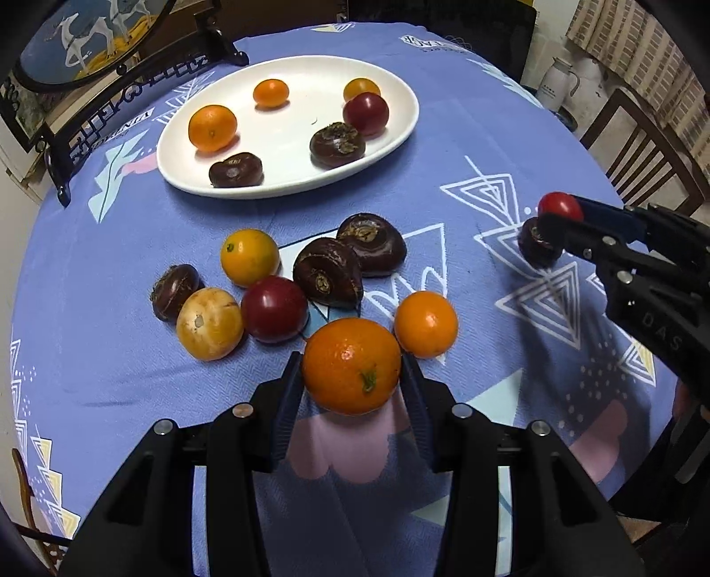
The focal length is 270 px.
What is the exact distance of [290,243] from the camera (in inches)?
7.25

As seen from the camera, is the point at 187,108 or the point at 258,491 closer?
the point at 258,491

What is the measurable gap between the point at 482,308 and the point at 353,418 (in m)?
0.11

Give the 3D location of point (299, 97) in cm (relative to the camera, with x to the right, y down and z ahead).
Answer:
(-5.8, -21.8, 24.6)

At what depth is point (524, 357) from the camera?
152 mm

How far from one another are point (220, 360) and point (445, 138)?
272 millimetres

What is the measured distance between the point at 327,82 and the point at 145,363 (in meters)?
0.34

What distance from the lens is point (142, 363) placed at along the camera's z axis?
0.15m

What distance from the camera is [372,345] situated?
0.347ft

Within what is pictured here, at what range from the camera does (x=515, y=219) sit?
0.639 feet

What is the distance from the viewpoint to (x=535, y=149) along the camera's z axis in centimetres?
23.1

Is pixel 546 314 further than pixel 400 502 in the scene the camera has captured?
Yes

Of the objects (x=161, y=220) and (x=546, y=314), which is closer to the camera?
(x=546, y=314)

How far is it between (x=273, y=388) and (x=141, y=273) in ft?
0.57

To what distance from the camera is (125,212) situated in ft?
0.66

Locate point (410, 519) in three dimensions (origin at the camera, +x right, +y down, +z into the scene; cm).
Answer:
(3.4, 13.3, 11.6)

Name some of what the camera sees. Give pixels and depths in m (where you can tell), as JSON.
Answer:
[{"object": "small orange", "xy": [426, 324], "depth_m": 0.135}, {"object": "white oval plate", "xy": [400, 129]}]

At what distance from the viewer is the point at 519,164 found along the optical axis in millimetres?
220
